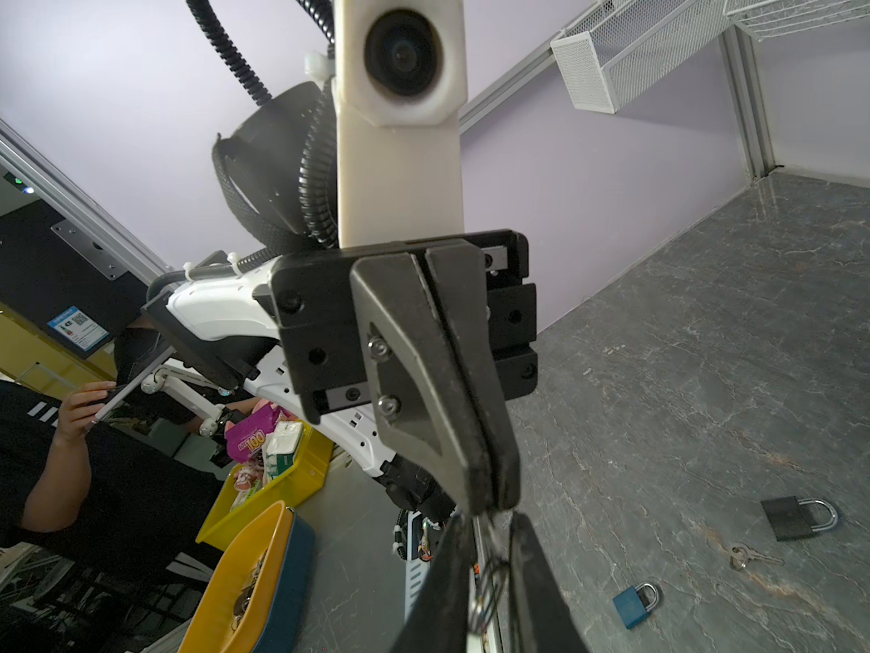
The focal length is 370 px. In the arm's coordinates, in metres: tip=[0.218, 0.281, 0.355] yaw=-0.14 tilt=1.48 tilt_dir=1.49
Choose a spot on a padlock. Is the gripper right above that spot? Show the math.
Padlock: pixel (634, 607)
Where the gripper would land: (482, 535)
Error right in the image ≈ -0.045 m (measured parallel to the ground, though from here the point appears right of the landing spot)
Error up in the image ≈ 0.108 m (measured parallel to the ground, though from here the point appears below the landing spot)
Image right, in the arm's axes = (cos(yaw), sin(yaw)) = (cos(-0.14), sin(-0.14)) = (0.990, -0.140)
Image up, in the arm's axes = (-sin(yaw), cos(yaw)) = (0.140, 0.990)
Move = error right · image right + error up · image up = -0.045 · (0.990, -0.140) + 0.108 · (0.140, 0.990) = (-0.029, 0.113) m
Target = tip + move = (0.218, 0.281) + (-0.029, 0.113) = (0.189, 0.394) m
Length of the move = √((-0.029)² + 0.113²) = 0.117 m
Lined up (within 0.02 m)? 0.117 ≥ 0.02, so no
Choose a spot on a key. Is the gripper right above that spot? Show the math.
Key: pixel (742, 553)
Where the gripper would land: (482, 535)
Error right in the image ≈ 0.062 m
Error up in the image ≈ 0.124 m (measured parallel to the ground, though from here the point appears below the landing spot)
Image right, in the arm's axes = (cos(yaw), sin(yaw)) = (cos(-0.14), sin(-0.14)) = (0.990, -0.140)
Image up, in the arm's axes = (-sin(yaw), cos(yaw)) = (0.140, 0.990)
Move = error right · image right + error up · image up = 0.062 · (0.990, -0.140) + 0.124 · (0.140, 0.990) = (0.079, 0.114) m
Target = tip + move = (0.218, 0.281) + (0.079, 0.114) = (0.297, 0.395) m
Length of the move = √(0.079² + 0.114²) = 0.139 m
Lined up (within 0.02 m)? 0.139 ≥ 0.02, so no
